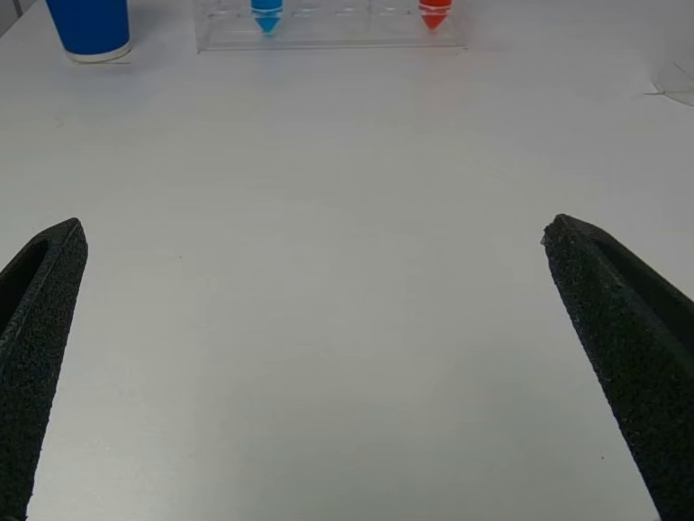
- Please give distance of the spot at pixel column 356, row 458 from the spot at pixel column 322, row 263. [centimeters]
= 11.4
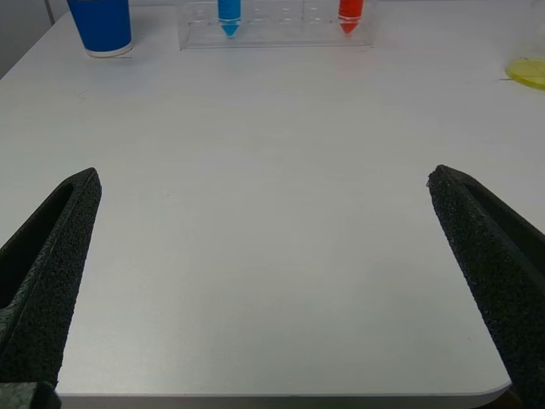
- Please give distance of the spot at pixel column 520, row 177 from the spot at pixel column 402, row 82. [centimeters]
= 16.8
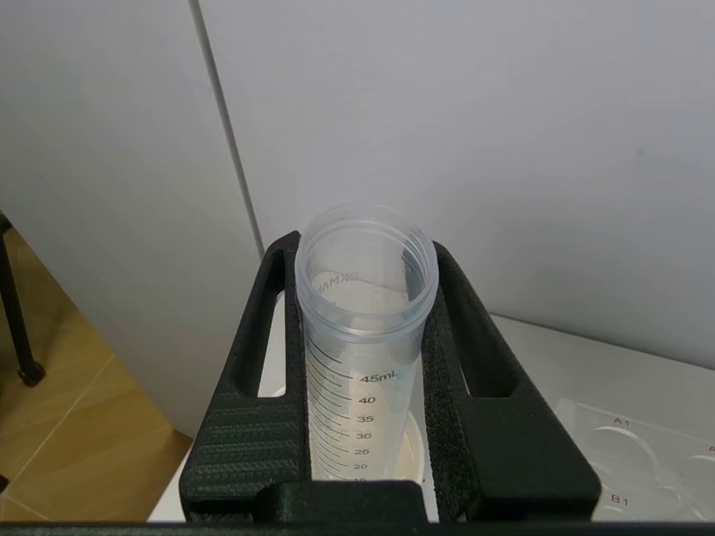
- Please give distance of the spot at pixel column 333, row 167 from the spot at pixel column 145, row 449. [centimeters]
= 101.7
